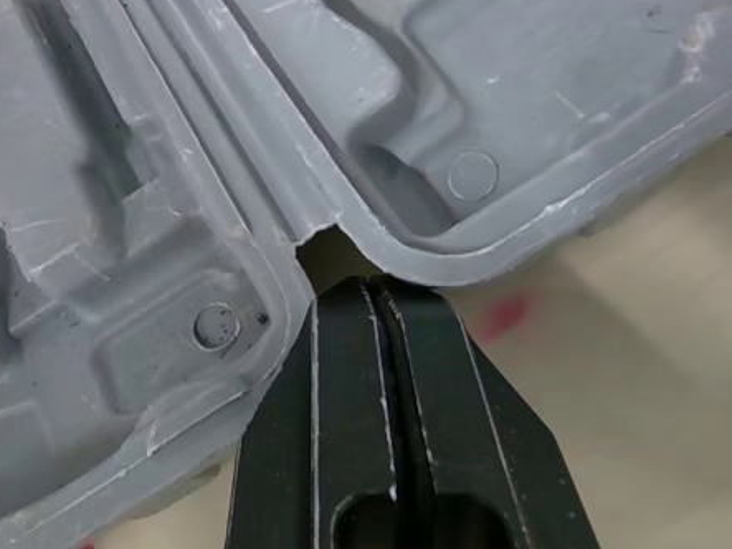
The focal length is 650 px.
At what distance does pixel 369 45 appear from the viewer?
103 mm

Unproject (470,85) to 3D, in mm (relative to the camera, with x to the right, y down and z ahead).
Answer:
(16, -30, 105)

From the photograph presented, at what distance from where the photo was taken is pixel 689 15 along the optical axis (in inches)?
4.00

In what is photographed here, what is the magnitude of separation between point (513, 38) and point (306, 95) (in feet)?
0.114

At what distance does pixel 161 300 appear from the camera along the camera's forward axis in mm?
105

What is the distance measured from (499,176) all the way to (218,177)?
0.139 feet

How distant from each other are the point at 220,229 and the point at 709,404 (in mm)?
72

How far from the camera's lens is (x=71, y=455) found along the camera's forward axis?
103 mm

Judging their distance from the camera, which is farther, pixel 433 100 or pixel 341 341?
pixel 433 100

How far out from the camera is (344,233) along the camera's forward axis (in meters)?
0.100

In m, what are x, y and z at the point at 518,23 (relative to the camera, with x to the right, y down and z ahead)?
(0.024, -0.041, 0.107)

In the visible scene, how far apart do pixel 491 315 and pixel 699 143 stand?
0.118ft

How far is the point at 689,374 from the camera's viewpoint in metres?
0.094

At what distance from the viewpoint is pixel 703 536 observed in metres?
0.089

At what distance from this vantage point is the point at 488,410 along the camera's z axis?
0.223 ft

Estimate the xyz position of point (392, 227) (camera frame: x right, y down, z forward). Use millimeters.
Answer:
(3, -7, 91)

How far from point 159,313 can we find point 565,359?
63 mm

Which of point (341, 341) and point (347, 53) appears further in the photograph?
point (347, 53)

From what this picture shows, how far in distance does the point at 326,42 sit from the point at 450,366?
0.059 meters

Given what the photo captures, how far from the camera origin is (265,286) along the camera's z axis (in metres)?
0.090
